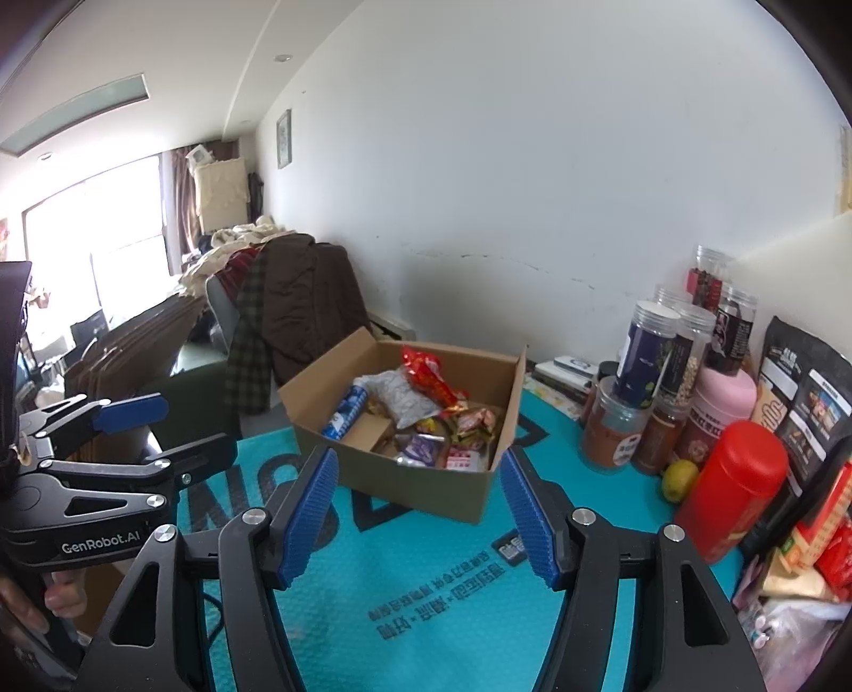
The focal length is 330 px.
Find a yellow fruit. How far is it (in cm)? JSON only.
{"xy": [679, 479], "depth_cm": 29.3}
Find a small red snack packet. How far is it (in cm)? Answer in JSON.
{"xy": [421, 366], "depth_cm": 42.0}
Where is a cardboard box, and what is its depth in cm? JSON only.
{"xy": [492, 378], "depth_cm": 49.3}
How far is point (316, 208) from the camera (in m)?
1.420
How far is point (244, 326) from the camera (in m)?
0.776
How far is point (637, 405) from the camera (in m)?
0.315
